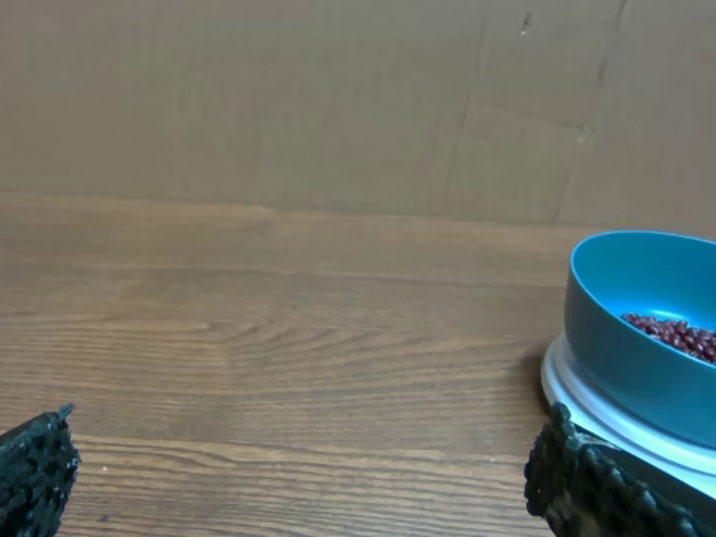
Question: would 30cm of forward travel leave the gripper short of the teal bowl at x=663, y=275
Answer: no

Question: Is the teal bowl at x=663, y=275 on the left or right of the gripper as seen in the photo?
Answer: right

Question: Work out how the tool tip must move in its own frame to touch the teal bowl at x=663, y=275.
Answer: 26.2cm right, 8.9cm down, 25.0cm forward

